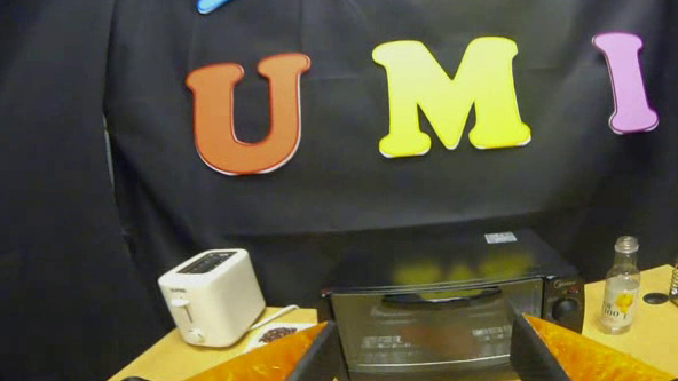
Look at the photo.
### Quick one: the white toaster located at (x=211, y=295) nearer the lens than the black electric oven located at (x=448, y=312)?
no

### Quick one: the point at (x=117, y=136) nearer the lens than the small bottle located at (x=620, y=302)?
no

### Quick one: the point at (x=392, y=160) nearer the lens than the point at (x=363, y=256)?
no

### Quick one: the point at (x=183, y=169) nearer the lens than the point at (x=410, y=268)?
no

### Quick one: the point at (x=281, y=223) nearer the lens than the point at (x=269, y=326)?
no

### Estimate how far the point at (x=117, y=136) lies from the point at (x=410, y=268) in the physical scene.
approximately 82.4 cm

